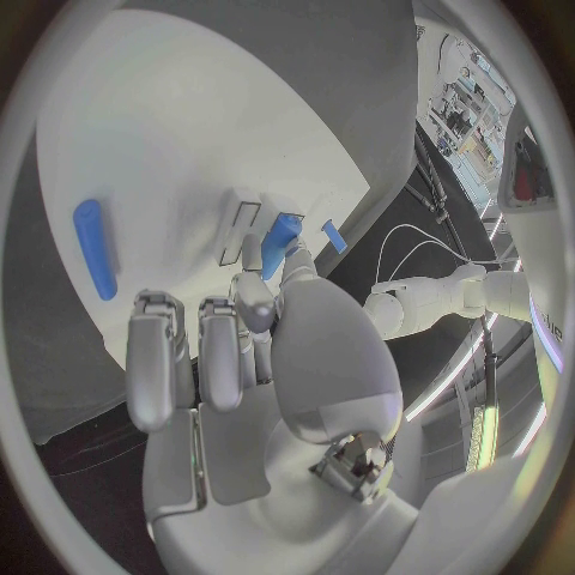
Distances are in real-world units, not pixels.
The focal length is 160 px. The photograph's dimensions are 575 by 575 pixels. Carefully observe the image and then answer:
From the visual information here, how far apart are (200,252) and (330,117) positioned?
0.138 metres

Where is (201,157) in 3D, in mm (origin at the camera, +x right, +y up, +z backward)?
(-44, 56, -71)

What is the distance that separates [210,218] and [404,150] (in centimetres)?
40.3

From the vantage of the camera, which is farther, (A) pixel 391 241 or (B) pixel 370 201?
(A) pixel 391 241

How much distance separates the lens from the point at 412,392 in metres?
0.806

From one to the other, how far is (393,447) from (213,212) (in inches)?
84.13

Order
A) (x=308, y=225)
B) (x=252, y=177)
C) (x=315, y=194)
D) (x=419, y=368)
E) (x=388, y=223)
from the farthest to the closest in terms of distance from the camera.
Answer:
1. (x=419, y=368)
2. (x=388, y=223)
3. (x=308, y=225)
4. (x=315, y=194)
5. (x=252, y=177)

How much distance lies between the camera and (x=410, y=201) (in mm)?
522

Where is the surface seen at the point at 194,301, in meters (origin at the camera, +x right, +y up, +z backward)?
(-0.094, -0.012, -0.159)

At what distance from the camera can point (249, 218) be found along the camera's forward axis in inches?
4.54

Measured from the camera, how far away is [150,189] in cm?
6.2

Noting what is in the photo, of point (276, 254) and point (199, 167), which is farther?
point (276, 254)

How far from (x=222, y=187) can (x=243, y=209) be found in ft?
0.062

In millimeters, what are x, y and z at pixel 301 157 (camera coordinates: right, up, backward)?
(16, 86, -118)

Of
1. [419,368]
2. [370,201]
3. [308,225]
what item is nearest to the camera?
[308,225]

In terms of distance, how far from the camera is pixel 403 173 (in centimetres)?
36.6

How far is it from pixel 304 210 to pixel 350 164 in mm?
78

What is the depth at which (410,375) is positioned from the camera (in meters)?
0.804

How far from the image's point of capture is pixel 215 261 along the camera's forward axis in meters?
0.142

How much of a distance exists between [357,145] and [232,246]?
0.167 meters

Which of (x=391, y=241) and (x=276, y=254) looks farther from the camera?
(x=391, y=241)

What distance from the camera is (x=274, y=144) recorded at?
95 millimetres

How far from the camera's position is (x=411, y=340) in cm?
78.0
